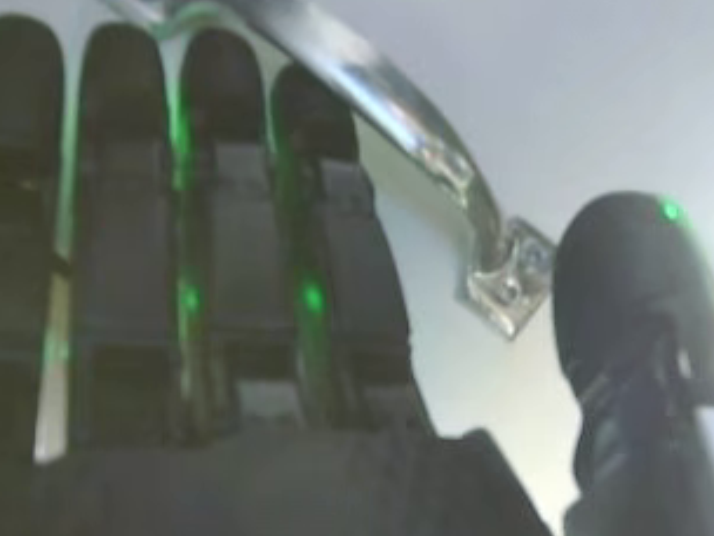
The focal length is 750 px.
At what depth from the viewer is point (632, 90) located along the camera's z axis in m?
0.242

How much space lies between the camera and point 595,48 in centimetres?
24.2

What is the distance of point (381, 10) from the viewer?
0.233 meters

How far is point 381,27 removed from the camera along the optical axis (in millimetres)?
232

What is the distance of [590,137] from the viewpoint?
237 mm

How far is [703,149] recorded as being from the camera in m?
0.241

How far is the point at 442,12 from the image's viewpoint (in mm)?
237

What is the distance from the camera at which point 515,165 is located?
23.1cm
